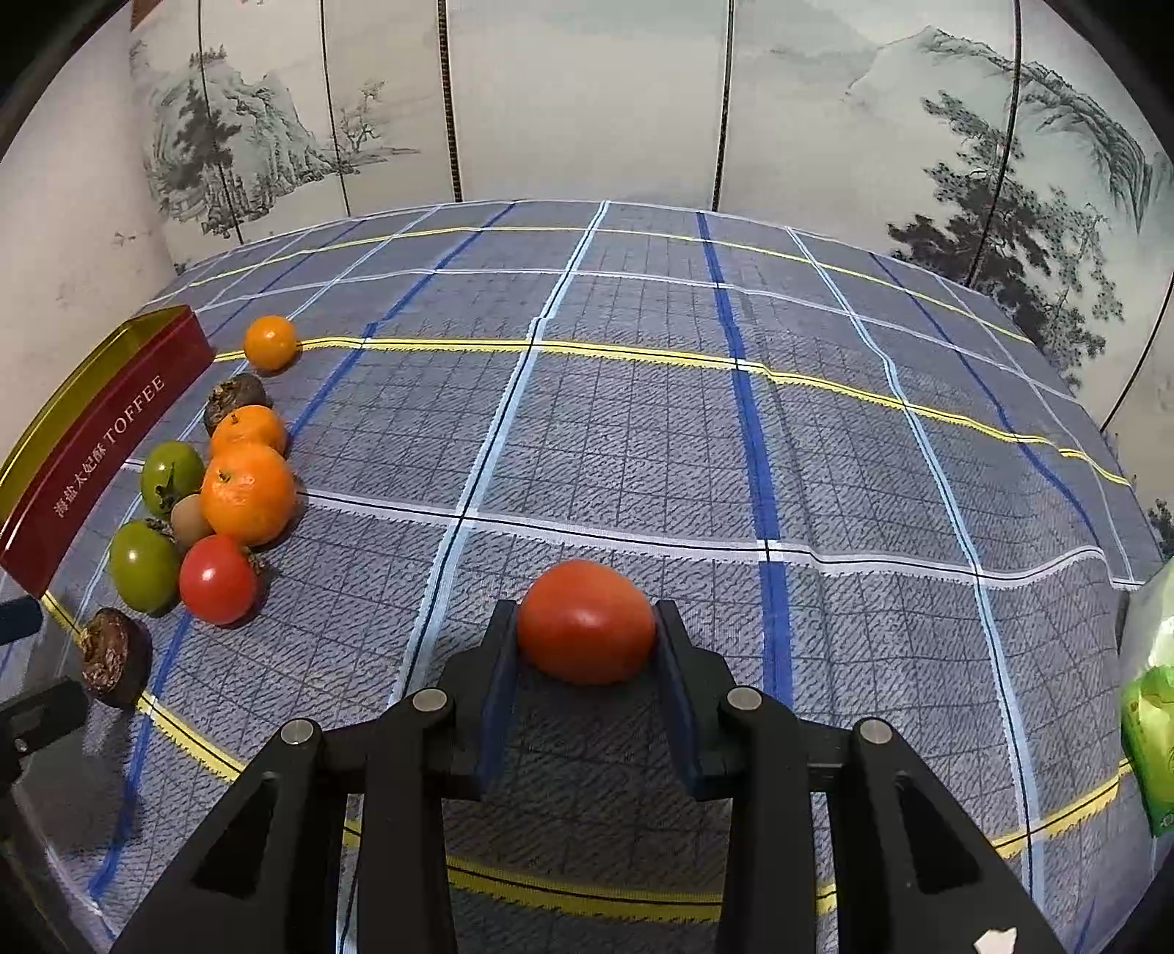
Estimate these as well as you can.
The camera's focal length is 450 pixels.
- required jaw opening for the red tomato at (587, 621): 0.034 m
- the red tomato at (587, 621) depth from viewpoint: 0.100 m
